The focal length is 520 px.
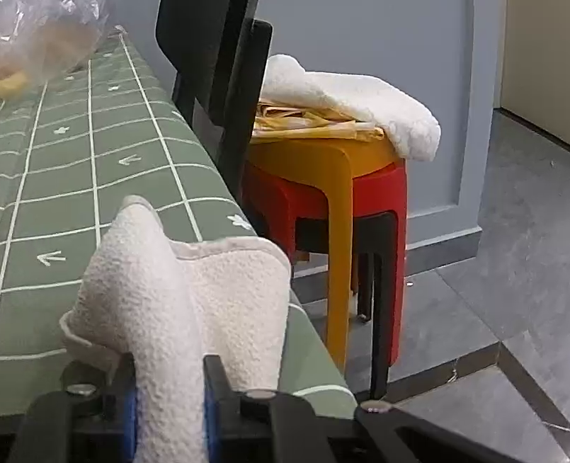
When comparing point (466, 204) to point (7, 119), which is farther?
point (466, 204)

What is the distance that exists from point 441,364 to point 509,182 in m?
1.034

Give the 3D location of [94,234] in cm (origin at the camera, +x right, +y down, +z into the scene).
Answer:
(-9.9, 0.1, 26.5)

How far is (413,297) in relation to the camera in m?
1.356

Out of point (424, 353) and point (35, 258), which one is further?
point (424, 353)

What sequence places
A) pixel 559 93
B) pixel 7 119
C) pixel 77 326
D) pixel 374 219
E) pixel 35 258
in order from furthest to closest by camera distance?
pixel 559 93
pixel 374 219
pixel 7 119
pixel 35 258
pixel 77 326

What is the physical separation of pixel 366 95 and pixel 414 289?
69.6cm

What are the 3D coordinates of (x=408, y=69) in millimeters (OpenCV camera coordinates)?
(294, -367, 1152)

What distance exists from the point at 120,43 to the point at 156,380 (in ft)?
2.287

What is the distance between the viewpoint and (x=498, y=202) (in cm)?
178.0

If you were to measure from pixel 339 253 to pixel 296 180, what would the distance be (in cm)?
13.7

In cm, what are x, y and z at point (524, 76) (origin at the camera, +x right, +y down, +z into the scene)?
(118.7, -73.3, 229.9)

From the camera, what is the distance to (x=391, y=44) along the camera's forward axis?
1.106m

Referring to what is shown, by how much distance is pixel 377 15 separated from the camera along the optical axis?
106.0 centimetres

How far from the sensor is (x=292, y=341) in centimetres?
17.9

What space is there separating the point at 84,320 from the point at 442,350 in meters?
1.163

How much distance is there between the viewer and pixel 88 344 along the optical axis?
0.489 feet

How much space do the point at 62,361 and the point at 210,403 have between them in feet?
0.355

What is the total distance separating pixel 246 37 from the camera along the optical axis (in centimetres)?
44.2

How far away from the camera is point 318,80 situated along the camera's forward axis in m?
0.853

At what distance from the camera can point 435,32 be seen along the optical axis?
113.4 cm

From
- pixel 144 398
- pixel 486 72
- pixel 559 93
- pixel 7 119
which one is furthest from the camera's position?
pixel 559 93

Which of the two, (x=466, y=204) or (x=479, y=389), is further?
(x=466, y=204)
